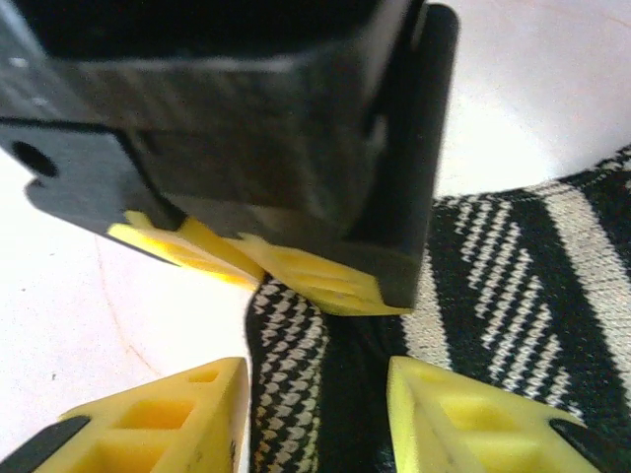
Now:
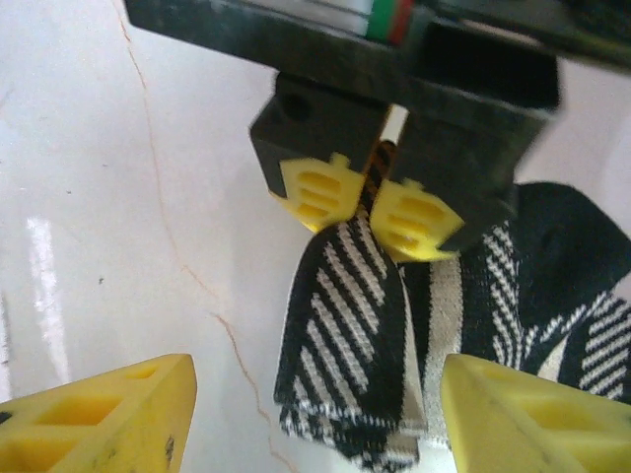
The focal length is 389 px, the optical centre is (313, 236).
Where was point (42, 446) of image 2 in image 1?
on the gripper
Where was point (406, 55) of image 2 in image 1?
moved
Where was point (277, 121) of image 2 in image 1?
moved
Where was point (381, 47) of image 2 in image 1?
moved
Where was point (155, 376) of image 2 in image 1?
on the gripper
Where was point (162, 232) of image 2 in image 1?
[106, 312]
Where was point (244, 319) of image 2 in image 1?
hidden
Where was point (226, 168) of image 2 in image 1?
hidden
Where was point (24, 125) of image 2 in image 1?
out of view
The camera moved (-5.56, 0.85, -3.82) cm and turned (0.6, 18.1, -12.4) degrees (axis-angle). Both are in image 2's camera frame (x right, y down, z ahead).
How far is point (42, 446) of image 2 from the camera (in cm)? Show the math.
In image 1: it moves with the camera, so can't triangulate
Depth by eye: about 5.9 cm
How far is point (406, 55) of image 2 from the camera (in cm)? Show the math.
In image 1: it moved, so can't triangulate
Depth by eye: about 5.3 cm
